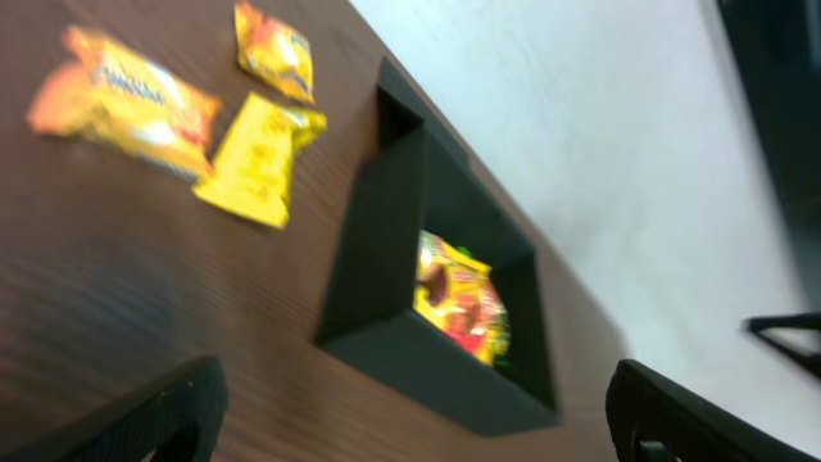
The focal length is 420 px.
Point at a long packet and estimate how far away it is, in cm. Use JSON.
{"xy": [109, 98], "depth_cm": 19.7}
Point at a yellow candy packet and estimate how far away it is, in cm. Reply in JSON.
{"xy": [272, 130], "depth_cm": 26.6}
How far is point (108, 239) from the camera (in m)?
0.196
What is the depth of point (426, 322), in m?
0.238
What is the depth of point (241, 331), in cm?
23.2
